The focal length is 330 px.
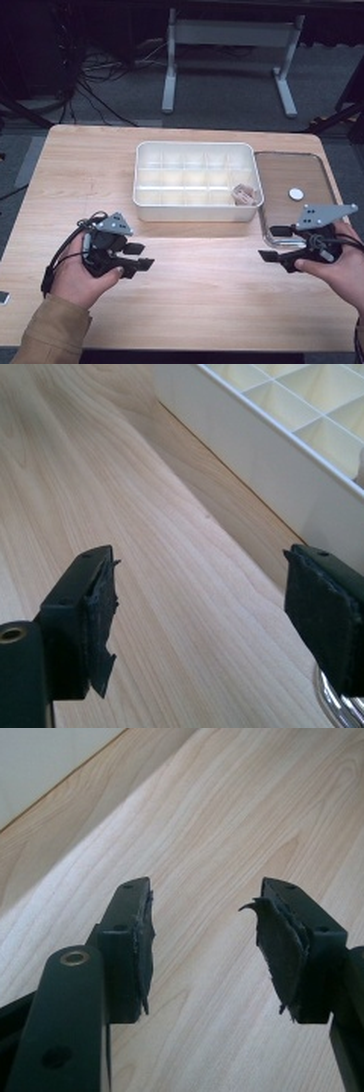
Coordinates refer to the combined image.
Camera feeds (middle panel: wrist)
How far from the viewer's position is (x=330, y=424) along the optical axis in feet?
0.822

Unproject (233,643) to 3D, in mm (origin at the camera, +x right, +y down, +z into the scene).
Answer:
(32, 62, 209)

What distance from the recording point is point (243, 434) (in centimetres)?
24.1

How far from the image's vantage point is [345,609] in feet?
0.237

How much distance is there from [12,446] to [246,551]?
0.786 feet

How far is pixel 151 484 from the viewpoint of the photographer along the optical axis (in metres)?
0.281

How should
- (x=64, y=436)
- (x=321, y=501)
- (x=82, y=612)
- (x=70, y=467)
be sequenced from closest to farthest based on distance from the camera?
(x=82, y=612)
(x=321, y=501)
(x=70, y=467)
(x=64, y=436)

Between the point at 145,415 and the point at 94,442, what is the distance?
6.0 centimetres

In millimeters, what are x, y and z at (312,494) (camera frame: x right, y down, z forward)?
(83, -32, 210)

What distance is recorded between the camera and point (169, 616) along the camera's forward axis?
0.219 metres

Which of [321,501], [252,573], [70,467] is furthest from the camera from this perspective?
[70,467]

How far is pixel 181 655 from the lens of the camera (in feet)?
0.673

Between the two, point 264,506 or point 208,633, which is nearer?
point 208,633

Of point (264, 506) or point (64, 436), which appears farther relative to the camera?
point (64, 436)

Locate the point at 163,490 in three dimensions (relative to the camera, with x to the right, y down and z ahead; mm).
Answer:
(-16, -47, 277)

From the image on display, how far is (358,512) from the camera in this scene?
18.5 centimetres

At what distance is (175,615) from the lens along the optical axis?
22.0 cm

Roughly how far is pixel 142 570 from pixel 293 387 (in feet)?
0.716

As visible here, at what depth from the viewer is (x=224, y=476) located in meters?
0.285

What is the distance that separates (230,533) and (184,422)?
0.127 meters

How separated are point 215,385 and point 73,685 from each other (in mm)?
225

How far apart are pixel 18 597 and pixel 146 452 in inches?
6.46

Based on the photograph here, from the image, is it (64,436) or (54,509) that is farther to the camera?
(64,436)
